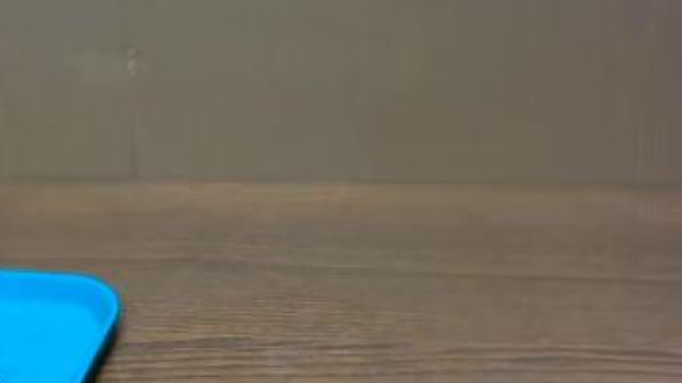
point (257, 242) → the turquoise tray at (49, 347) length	19.3 centimeters
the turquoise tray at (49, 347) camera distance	37.3 centimeters
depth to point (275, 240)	52.2 centimeters
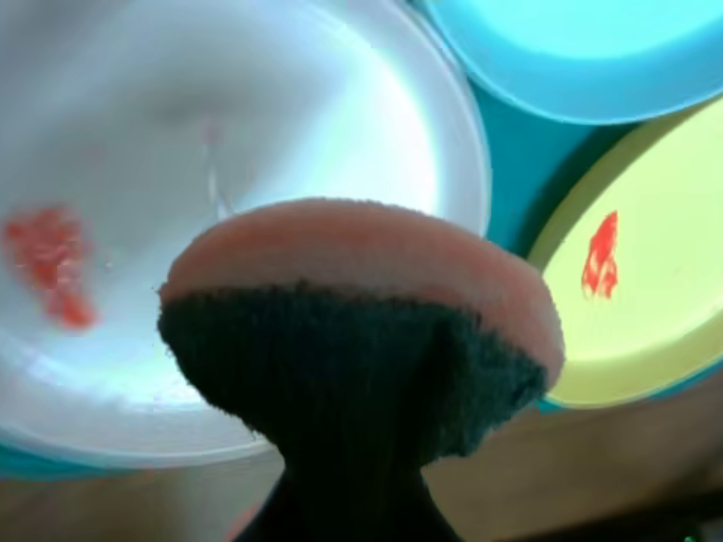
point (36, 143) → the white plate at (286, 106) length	6.8 centimeters
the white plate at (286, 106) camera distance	14.2 centimeters
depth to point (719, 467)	48.2 centimeters
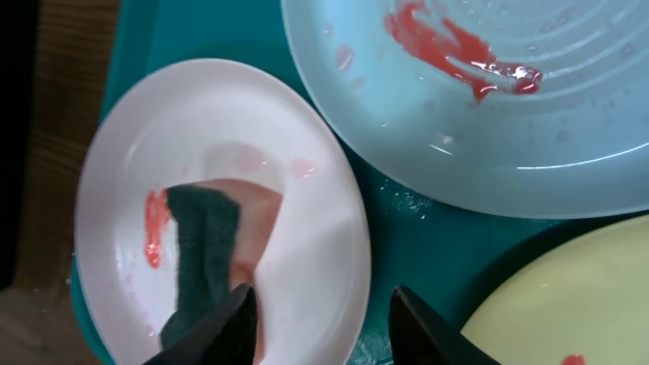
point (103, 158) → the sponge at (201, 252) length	10.2 centimeters
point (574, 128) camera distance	11.9 centimeters
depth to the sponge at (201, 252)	15.1 centimeters
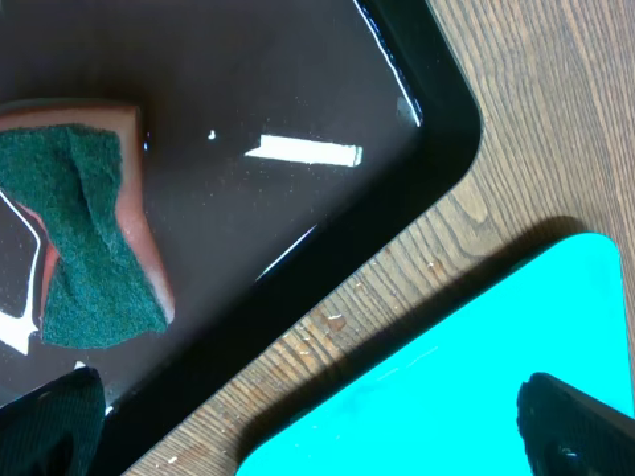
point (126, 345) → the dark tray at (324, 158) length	13.2 centimeters
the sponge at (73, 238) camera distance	15.2 centimeters
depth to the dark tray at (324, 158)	20.3 centimeters
